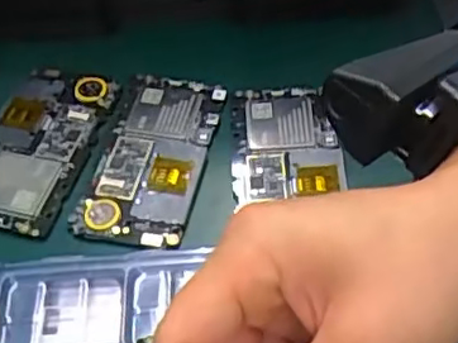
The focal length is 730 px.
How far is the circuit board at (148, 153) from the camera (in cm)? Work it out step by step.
Endpoints: (174, 79), (120, 244)
Physical size ≈ 10.5 cm
Size in pixels = sqrt((174 - 120)^2 + (244 - 79)^2) = 174 px
Depth = focal length * physical size / size in pixels = 730 * 10.5 / 174 = 44.1 cm
